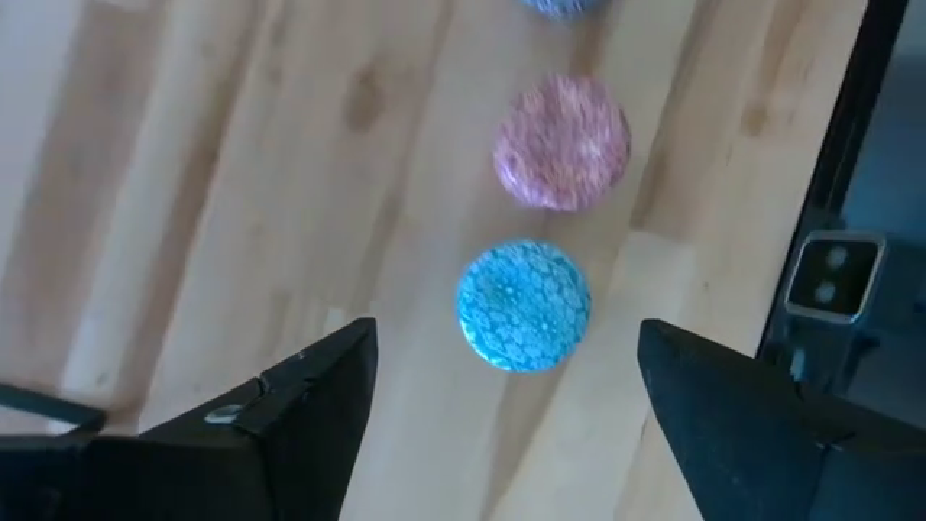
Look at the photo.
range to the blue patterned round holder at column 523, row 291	0.21 m.
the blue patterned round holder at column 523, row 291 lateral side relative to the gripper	Right.
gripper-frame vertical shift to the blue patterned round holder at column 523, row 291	0.03 m down.
